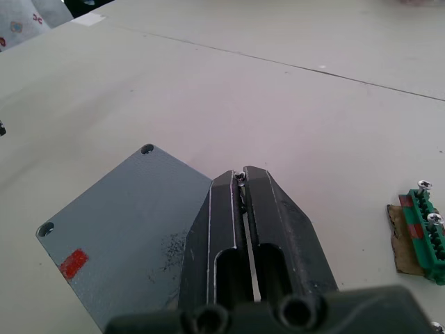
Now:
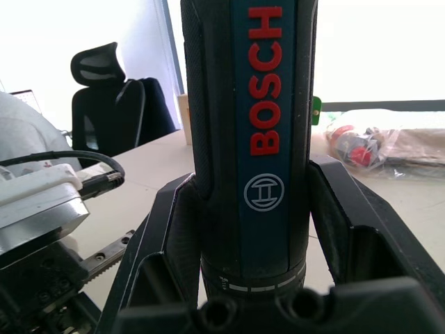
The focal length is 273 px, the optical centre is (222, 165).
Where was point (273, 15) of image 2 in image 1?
moved
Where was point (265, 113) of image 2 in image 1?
moved
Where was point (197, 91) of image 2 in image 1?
moved
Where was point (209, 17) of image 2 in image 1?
moved
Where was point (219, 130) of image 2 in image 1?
moved
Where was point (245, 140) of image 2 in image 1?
moved
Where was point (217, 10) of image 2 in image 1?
moved
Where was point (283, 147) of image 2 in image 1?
moved
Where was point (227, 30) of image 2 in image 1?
moved
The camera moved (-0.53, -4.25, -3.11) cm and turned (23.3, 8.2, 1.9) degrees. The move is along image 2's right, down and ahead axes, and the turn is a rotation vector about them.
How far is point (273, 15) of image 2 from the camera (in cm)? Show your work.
In image 1: it moved, so can't triangulate
Depth ≈ 6.1 cm
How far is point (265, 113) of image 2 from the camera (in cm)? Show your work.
In image 1: it moved, so can't triangulate
Depth ≈ 6.7 cm
